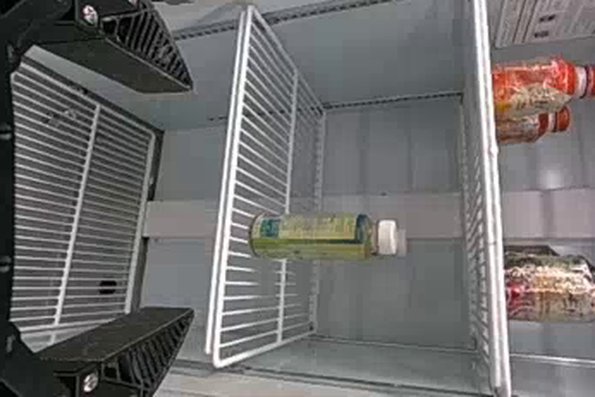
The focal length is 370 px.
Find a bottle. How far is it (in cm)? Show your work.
Location: (561, 291)
Endpoints: (573, 322), (575, 256)
Size in the image = sqrt((575 - 573)^2 + (322 - 256)^2) = 66 px
True size ≈ 6.4 cm
Distance from the camera = focal length * true size / size in the image = 370 * 6.4 / 66 = 35.9 cm
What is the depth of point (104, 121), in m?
0.812
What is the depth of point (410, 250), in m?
0.709
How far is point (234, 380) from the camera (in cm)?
35.8
